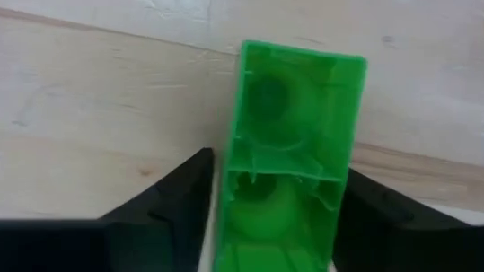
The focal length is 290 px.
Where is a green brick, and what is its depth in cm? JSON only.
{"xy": [292, 146], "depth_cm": 8.9}
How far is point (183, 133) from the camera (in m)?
0.105
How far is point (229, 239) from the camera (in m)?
0.085
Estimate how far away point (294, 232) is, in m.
0.085
